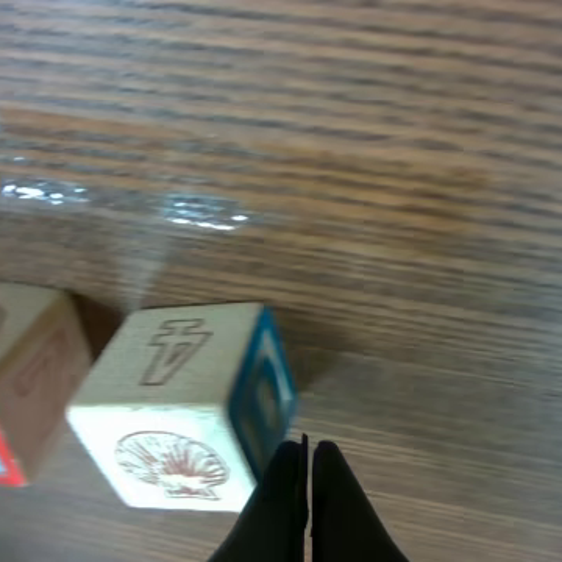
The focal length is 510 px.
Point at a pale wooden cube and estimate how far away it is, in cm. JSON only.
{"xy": [183, 406], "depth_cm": 8.1}
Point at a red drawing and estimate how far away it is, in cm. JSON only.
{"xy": [169, 461], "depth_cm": 8.9}
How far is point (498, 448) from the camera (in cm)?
11.5
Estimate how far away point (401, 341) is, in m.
0.10
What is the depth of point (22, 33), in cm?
7.9
